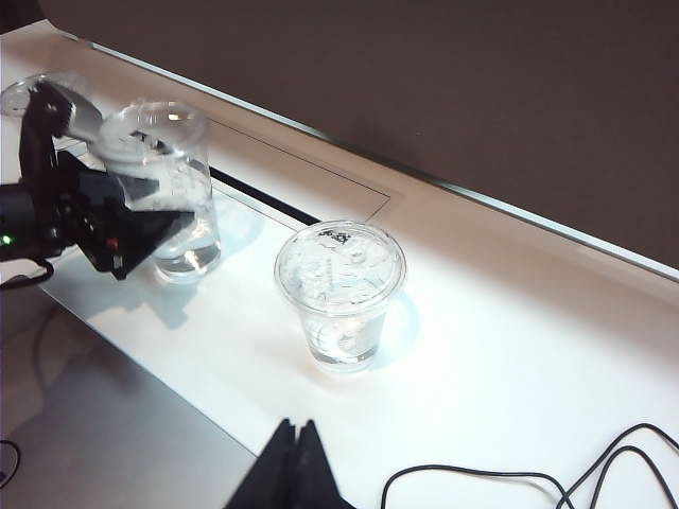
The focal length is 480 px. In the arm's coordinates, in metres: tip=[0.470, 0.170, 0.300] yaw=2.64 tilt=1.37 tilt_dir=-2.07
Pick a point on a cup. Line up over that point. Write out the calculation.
Cup: pixel (175, 203)
Spot straight below the gripper: below the image
Error right in the image: about -0.142 m
Error up in the image: about 0.279 m
Image right, in the arm's axes = (cos(yaw), sin(yaw)) = (cos(2.64), sin(2.64)) = (-0.877, 0.481)
Image up, in the arm's axes = (-sin(yaw), cos(yaw)) = (-0.481, -0.877)
Move = error right * image right + error up * image up = -0.142 * (-0.877, 0.481) + 0.279 * (-0.481, -0.877) = (-0.010, -0.313) m
Target = tip + move = (0.470, 0.170) + (-0.010, -0.313) = (0.460, -0.143) m
Distance to move = sqrt((-0.010)^2 + (-0.313)^2) = 0.313 m
Lined up to begin with (within 0.02 m)? 0.313 >= 0.02, so no
